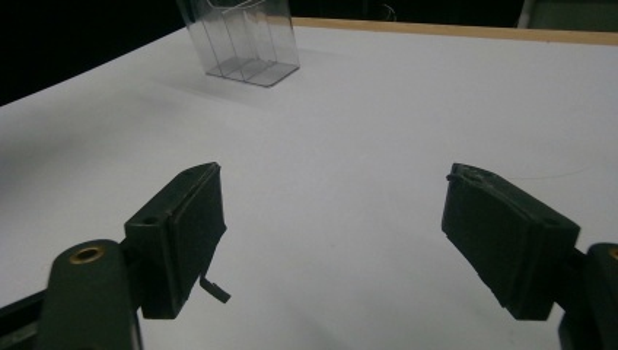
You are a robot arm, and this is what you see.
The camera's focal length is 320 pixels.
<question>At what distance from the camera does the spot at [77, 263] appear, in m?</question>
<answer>0.060</answer>
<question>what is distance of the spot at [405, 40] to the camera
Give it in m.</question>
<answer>0.395</answer>
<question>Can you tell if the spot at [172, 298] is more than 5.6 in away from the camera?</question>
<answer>No.</answer>
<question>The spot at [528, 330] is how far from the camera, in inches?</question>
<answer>5.3</answer>
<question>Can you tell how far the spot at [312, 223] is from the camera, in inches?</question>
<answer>7.8</answer>
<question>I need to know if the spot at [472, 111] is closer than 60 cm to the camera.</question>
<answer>Yes.</answer>
